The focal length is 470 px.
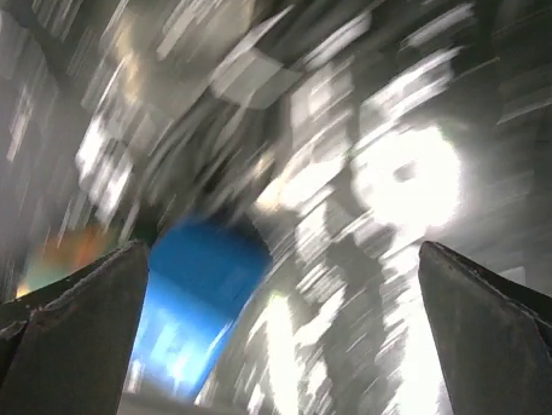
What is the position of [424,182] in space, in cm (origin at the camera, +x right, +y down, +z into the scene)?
(7.2, -1.2, 22.9)

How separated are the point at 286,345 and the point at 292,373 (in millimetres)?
24

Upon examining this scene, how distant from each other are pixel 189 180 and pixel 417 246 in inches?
5.15

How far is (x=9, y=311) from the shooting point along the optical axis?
94 mm

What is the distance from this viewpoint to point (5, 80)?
28.0 cm

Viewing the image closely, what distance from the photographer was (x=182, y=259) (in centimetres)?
25.1

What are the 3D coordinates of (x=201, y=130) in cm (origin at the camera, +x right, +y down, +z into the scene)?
(-4.0, -4.2, 25.4)

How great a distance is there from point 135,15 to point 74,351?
0.614 feet

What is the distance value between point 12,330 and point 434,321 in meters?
0.11

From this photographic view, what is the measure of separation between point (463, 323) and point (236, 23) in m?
0.17

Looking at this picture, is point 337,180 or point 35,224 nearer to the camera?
point 337,180

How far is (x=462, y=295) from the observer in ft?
0.38

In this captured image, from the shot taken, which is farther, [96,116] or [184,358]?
[96,116]

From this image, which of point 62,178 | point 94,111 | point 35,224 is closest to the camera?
point 94,111

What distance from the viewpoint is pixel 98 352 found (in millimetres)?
113

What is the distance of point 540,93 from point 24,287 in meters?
0.28

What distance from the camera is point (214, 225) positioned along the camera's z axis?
10.85 inches

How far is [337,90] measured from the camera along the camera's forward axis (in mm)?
222

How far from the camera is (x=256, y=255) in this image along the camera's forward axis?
270 mm

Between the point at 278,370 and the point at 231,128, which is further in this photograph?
the point at 278,370

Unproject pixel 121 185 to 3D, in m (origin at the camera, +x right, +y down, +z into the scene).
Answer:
(-0.094, -0.013, 0.289)

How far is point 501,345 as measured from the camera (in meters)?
0.09

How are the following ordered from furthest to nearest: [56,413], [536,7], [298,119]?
[298,119] → [536,7] → [56,413]
